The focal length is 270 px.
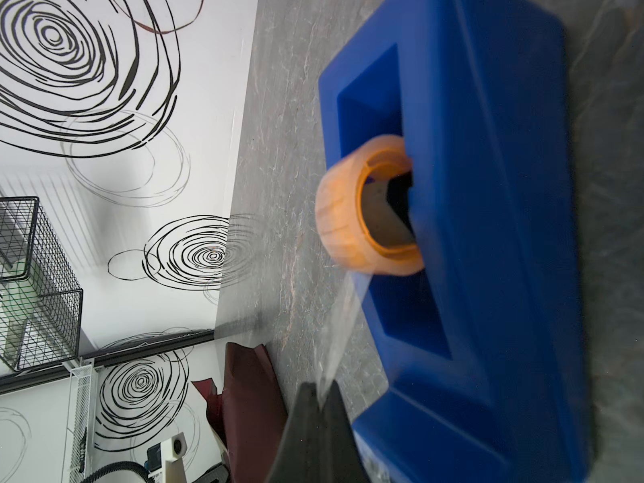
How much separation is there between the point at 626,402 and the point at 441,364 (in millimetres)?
60

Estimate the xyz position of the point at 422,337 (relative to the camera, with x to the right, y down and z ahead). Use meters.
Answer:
(0.036, 0.032, 0.098)

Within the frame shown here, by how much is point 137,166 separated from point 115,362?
739mm

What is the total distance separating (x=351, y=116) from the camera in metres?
0.102

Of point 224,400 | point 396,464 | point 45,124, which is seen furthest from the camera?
point 45,124

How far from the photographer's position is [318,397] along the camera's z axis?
0.083 meters

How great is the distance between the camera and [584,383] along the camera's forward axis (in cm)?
9.2

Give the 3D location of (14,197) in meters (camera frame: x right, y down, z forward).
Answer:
(-0.497, -0.066, 0.425)

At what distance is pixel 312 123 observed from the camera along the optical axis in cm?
25.4

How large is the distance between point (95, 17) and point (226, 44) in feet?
0.531

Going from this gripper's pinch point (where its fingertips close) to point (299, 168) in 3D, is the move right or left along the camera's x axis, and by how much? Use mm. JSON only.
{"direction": "left", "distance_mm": 23}

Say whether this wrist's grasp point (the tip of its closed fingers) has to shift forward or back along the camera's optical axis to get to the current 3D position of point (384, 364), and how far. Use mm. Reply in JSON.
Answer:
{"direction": "forward", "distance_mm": 23}

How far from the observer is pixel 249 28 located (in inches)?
15.94

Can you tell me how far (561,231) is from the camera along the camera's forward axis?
0.283ft

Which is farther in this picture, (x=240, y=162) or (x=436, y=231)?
(x=240, y=162)

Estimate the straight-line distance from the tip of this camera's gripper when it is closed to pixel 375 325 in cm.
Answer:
3.4

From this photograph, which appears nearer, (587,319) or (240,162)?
(587,319)

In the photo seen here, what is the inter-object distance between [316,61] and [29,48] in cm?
39.3

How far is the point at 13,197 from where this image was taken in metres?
0.456

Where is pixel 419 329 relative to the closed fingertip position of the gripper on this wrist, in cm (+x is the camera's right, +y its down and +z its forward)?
(3.7, -1.9, 0.7)

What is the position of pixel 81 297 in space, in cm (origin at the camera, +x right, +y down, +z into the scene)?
(-53.9, 11.7, 59.5)

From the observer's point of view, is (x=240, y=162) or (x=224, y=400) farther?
(x=240, y=162)

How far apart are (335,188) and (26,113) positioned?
550mm

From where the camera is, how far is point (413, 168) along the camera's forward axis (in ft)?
0.234

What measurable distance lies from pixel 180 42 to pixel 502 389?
0.508 m

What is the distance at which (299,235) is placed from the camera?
296 millimetres

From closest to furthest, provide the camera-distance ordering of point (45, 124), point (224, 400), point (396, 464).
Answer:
point (396, 464), point (224, 400), point (45, 124)
